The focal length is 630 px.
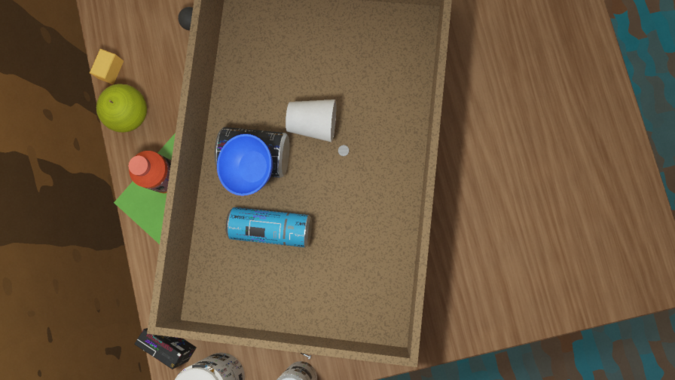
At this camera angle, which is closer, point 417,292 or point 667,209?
point 417,292

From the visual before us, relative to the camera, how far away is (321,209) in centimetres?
105.2

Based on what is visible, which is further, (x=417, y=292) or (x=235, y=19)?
(x=235, y=19)

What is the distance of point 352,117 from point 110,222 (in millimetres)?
975

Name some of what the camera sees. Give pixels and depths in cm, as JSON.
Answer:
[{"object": "bowl", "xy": [244, 164], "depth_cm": 99.5}, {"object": "bottle", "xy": [150, 171], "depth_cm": 97.6}, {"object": "block", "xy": [106, 66], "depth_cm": 107.3}, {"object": "box", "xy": [166, 348], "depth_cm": 96.5}]

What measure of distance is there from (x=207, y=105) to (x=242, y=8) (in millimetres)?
186

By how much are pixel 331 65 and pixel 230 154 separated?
241mm

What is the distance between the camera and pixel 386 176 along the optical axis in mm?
1050

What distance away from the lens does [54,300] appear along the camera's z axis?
1.361m

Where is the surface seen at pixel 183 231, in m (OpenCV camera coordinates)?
(-0.249, 0.066, 1.015)

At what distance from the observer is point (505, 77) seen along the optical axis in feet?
3.473

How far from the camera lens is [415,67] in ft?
3.506

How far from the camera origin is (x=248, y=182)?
989 mm

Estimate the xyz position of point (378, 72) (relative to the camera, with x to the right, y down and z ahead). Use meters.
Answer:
(0.070, -0.200, 1.072)

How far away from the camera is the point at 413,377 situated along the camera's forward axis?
191.9 centimetres

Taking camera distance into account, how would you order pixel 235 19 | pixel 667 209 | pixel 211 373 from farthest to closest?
pixel 235 19, pixel 667 209, pixel 211 373

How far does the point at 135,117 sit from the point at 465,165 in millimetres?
554

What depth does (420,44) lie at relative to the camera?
42.24 inches
